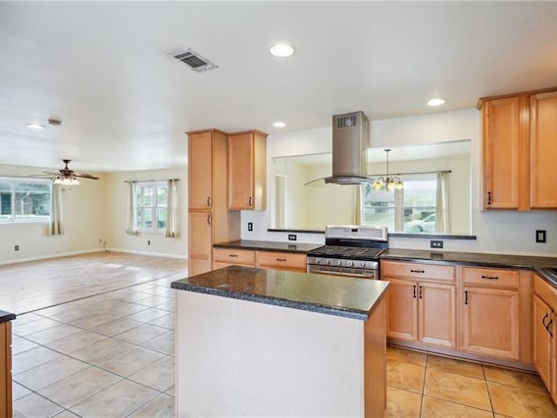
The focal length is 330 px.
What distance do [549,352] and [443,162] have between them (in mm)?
5125

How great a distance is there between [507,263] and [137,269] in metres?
6.63

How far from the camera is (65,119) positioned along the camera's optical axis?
370cm

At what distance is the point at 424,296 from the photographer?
2.98 m

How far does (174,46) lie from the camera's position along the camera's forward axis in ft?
6.83

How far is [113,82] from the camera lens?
2676mm

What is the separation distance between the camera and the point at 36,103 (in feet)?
10.3

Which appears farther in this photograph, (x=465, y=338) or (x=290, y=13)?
(x=465, y=338)

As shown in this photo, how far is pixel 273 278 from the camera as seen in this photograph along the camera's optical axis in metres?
2.17

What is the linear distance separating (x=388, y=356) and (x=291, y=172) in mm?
4872

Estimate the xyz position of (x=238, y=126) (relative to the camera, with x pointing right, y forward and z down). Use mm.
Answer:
(-471, 3986, -987)

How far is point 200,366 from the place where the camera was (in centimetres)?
196

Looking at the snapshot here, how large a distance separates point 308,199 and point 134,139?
4.42 meters

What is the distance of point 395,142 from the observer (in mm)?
3619

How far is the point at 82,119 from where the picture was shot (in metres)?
3.71

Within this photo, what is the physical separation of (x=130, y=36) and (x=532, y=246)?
368 cm

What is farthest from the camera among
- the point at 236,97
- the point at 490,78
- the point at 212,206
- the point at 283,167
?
the point at 283,167

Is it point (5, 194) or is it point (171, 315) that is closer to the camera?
point (171, 315)

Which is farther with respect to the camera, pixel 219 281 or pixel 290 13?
pixel 219 281

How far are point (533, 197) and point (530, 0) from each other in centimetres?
179

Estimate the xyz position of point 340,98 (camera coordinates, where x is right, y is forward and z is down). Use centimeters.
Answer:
(57, 302, -100)

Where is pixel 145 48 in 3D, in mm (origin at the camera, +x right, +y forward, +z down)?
(-829, 2103, -1002)

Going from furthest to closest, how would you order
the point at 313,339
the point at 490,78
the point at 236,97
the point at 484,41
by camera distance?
the point at 236,97 > the point at 490,78 > the point at 484,41 > the point at 313,339
